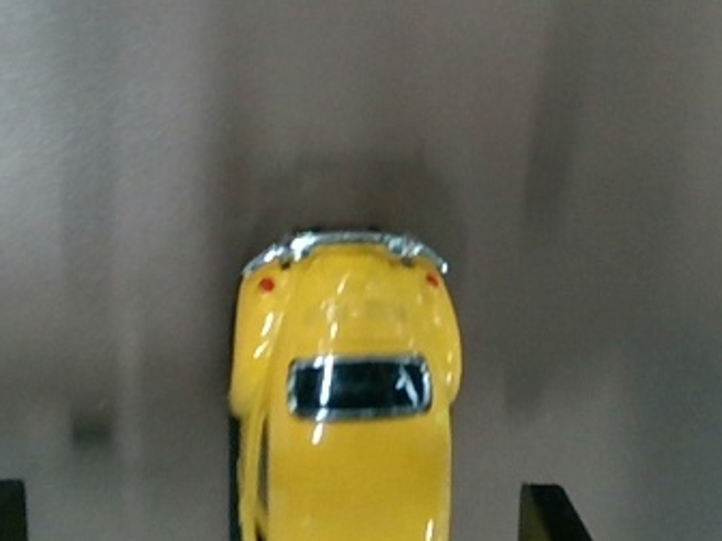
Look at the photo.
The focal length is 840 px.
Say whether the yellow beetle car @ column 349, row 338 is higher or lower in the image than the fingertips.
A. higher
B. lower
A
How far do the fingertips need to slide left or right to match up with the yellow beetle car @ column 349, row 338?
1.4 cm to the right
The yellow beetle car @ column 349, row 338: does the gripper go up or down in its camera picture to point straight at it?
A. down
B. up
B
